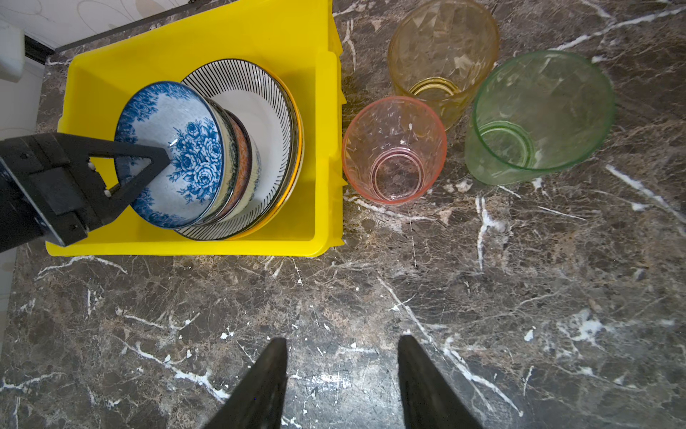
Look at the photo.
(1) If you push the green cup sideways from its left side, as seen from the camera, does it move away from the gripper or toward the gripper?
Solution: away from the gripper
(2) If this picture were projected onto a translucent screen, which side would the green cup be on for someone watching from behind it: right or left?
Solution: left
